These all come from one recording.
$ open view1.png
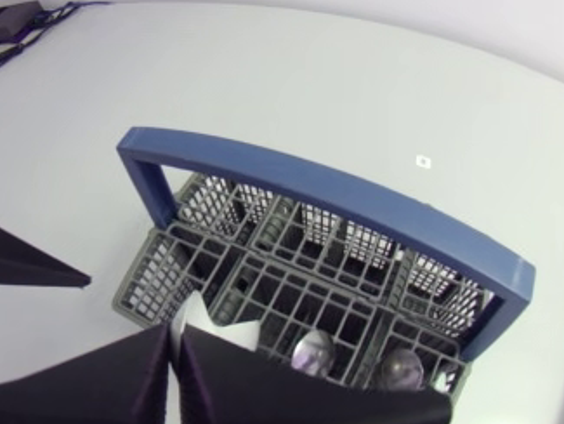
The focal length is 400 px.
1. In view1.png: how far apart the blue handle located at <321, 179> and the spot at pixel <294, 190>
1.2 centimetres
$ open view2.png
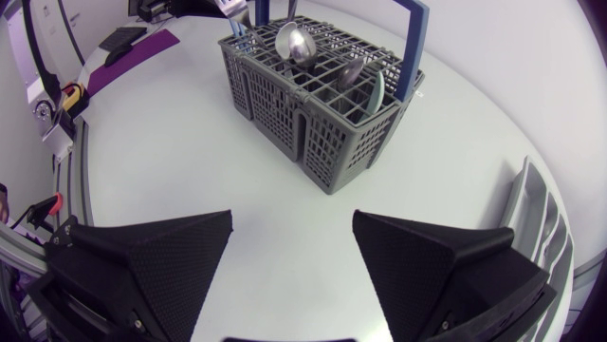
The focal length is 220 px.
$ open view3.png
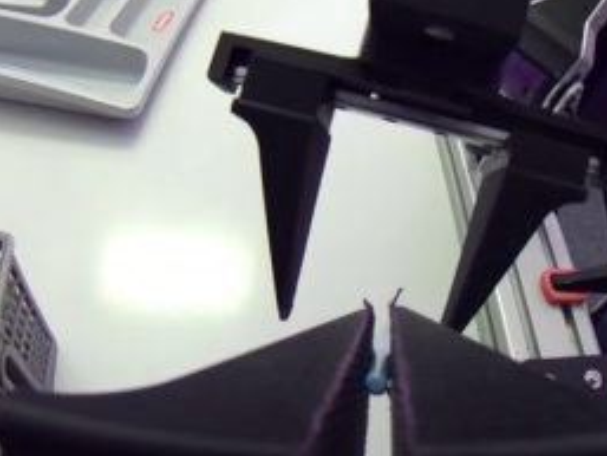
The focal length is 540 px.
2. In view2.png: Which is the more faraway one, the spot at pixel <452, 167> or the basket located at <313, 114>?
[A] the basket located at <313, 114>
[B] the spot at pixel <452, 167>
B
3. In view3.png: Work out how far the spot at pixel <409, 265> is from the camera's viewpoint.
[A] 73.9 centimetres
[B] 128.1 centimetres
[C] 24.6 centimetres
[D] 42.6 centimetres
D
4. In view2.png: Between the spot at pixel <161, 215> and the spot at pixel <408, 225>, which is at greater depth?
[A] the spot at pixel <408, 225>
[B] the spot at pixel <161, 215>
B
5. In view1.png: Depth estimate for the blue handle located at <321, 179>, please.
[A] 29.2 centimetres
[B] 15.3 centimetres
B
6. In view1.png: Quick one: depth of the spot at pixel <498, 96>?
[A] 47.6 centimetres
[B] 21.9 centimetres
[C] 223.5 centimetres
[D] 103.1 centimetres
A
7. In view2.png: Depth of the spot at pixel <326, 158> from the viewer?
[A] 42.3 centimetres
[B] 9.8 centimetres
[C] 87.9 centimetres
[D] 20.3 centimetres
D
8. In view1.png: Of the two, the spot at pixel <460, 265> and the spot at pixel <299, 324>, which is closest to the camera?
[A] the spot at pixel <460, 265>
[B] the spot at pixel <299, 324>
A
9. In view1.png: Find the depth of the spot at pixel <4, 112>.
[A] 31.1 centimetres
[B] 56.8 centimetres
B
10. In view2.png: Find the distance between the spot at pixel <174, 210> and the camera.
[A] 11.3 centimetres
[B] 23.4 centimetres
B
